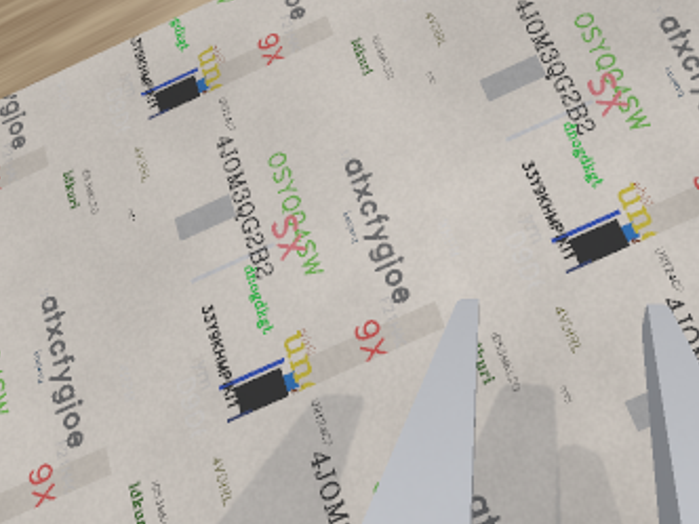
Q: From this vantage point, how far off is the spot at pixel (276, 390), in millimetres? No need to be exact.
A: 161 mm
Q: How far is the spot at pixel (203, 259) from me, looking through this camera, in millimetres? No need to be exact.
A: 172 mm
Q: Give me the range from the camera to the spot at pixel (533, 133). (Unit: millimetres) No need to be exact.
A: 158 mm
Q: I want to know how far the spot at pixel (68, 34) is from the spot at pixel (533, 133). (Unit: millimetres) No need to be exact.
A: 99 mm
Q: Can you tell how far the spot at pixel (20, 165) is from the camera, in millimetres? No need to be exact.
A: 190 mm
Q: What distance is the spot at pixel (251, 314) from the camera at, in millimetres? No need to be exact.
A: 166 mm
Q: The spot at pixel (68, 34): how much farther than the spot at pixel (518, 59), in millimetres? No need to be exact.
A: 34 mm
